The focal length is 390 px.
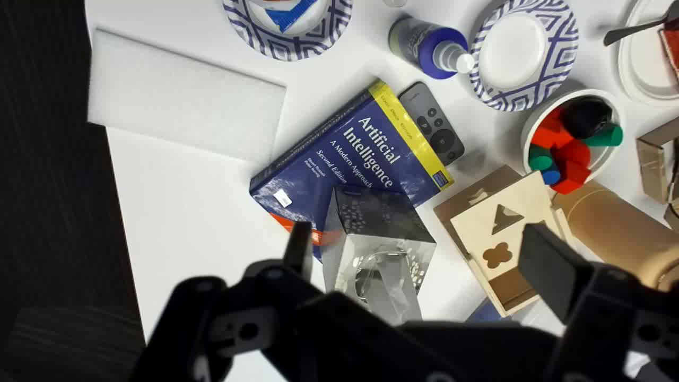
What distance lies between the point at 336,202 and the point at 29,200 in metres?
1.352

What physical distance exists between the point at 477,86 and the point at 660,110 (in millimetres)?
344

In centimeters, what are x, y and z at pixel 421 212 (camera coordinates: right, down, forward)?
(13.4, 3.4, 65.7)

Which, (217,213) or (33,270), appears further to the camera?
(33,270)

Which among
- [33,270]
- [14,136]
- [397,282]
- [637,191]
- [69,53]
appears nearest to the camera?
[397,282]

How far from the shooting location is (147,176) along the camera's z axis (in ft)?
1.829

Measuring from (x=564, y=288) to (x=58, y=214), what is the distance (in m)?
1.652

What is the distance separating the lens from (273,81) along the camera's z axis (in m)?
0.518

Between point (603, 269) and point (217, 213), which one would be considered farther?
point (217, 213)

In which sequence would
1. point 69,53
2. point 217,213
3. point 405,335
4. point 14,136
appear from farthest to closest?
point 14,136 → point 69,53 → point 217,213 → point 405,335

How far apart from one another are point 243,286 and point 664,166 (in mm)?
753

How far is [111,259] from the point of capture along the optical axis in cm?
149.7

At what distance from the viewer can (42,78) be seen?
1.170 metres

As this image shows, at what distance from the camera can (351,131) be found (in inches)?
20.55

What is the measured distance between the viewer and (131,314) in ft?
5.365

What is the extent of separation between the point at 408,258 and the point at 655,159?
0.478 metres

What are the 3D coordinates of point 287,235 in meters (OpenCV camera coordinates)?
(-0.090, 0.071, 0.641)

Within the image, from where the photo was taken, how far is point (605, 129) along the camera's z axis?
554 millimetres

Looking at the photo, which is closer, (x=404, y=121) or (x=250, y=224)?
(x=404, y=121)

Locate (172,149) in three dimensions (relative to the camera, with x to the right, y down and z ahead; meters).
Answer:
(-0.236, -0.060, 0.544)

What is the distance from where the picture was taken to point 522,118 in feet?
1.959

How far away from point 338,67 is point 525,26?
25.9 centimetres

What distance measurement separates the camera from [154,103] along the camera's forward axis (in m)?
0.504
